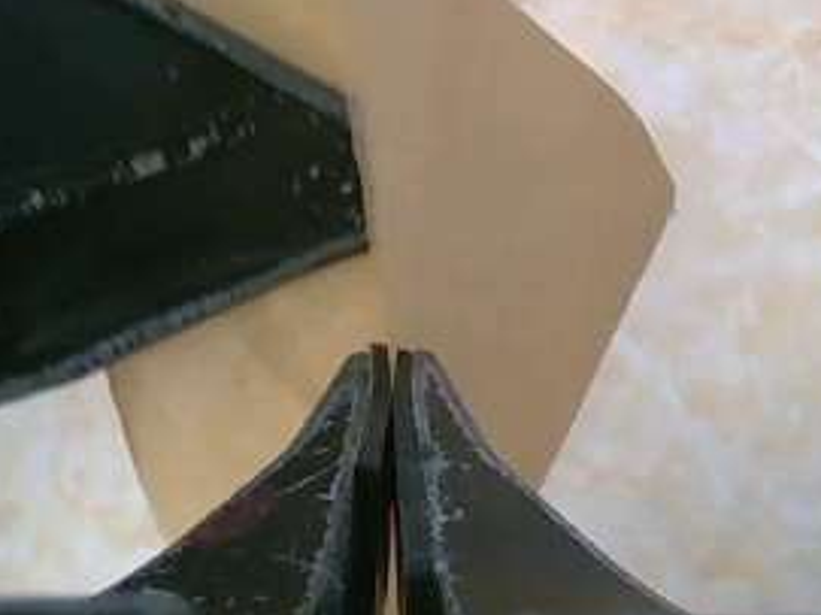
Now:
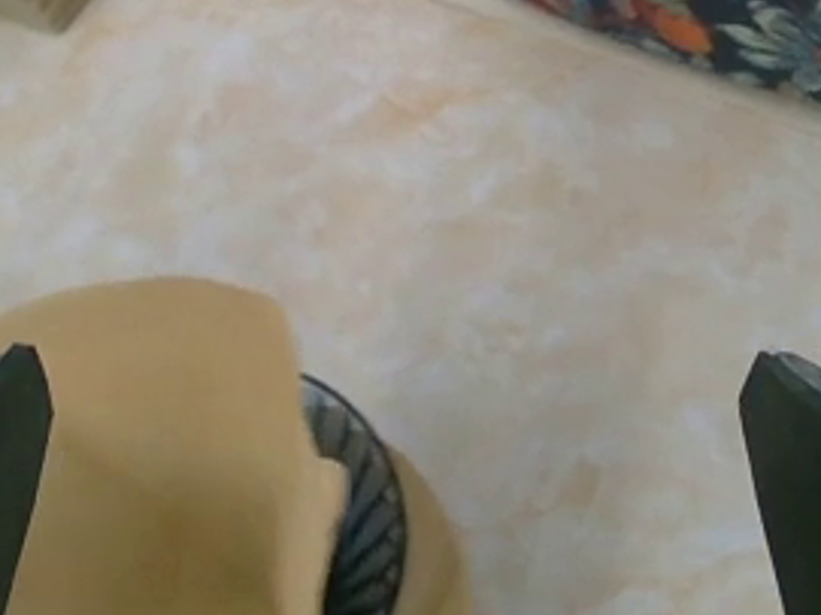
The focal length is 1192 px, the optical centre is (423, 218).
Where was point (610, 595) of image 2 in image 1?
out of view
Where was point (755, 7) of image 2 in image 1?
out of view
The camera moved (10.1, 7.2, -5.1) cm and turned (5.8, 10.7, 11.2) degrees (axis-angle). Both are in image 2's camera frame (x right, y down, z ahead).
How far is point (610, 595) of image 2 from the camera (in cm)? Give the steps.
Same point in image 1: out of view, so can't triangulate
Depth ≈ 43.8 cm
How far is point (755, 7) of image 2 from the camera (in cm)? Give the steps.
Same point in image 1: out of view, so can't triangulate
Depth ≈ 44.3 cm
